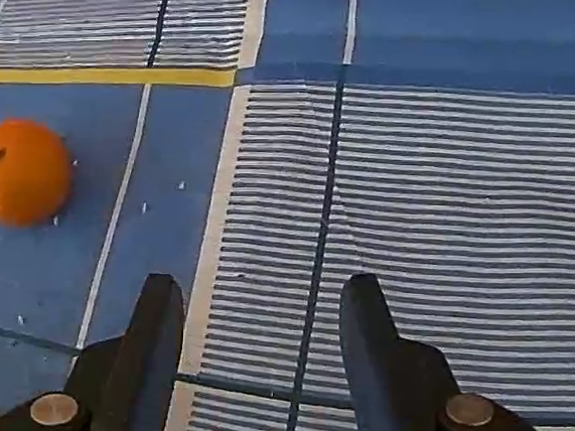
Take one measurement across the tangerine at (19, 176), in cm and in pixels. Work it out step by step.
Real span ≈ 3.8 cm
Endpoints: (16, 226), (24, 120)
Span in pixels = √((24 - 16)² + (226 - 120)²) = 106 px
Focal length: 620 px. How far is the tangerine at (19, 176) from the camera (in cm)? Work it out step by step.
Depth = focal length × real span / span in pixels = 620 × 3.8 / 106 = 22.2 cm
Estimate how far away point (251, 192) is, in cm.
20.8
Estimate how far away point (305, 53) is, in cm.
22.7
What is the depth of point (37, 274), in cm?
21.5
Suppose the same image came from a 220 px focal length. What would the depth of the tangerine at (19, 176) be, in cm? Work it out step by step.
Depth = focal length × real span / span in pixels = 220 × 3.8 / 106 = 7.9 cm
